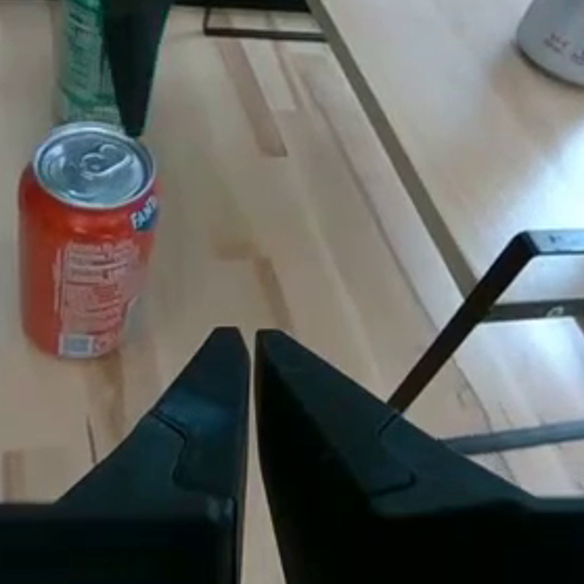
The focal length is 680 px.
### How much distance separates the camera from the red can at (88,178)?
Around 0.296 m.

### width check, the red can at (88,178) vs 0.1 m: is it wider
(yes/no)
No.

